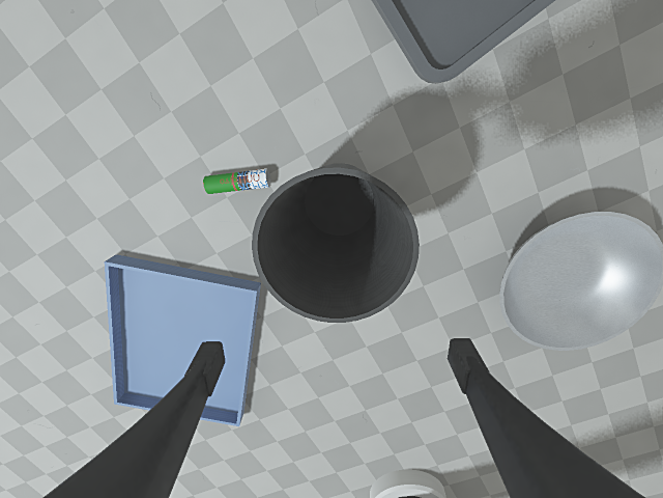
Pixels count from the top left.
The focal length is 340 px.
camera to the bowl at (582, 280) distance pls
about 289 millimetres
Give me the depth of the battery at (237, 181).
about 260 millimetres
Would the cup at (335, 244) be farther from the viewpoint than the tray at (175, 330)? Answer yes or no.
no
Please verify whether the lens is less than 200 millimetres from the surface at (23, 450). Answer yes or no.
no
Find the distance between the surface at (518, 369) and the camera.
about 333 millimetres
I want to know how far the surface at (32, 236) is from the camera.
about 301 millimetres
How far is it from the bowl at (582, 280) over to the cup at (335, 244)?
about 214 millimetres
